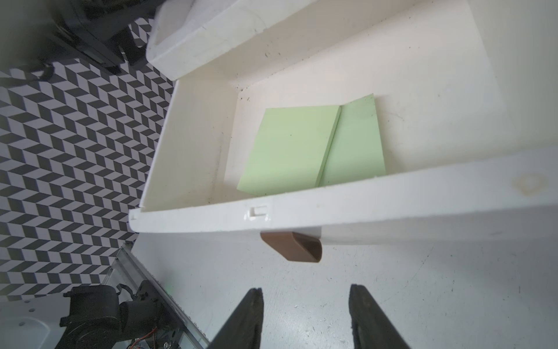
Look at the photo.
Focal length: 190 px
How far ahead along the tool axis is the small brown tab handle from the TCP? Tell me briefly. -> Something like 1.3 centimetres.
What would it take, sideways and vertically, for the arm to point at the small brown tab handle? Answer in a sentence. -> It needs 0.1 centimetres to the right and 1.6 centimetres up.
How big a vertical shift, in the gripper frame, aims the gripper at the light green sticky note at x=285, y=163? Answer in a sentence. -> Shift 3.4 centimetres up to line up.
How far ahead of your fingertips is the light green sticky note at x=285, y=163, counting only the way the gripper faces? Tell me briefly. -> Close to 7.3 centimetres.
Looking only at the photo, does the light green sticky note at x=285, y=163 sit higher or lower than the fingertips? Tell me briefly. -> The light green sticky note at x=285, y=163 is higher in the photo.
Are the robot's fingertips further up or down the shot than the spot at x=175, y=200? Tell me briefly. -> In the shot, the robot's fingertips appear further down.
